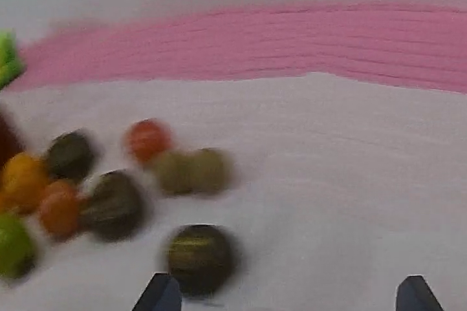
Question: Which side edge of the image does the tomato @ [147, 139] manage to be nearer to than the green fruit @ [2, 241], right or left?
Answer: right

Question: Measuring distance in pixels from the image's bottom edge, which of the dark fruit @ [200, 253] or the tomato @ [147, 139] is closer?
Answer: the dark fruit

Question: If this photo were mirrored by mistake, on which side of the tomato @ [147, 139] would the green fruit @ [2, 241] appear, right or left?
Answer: right

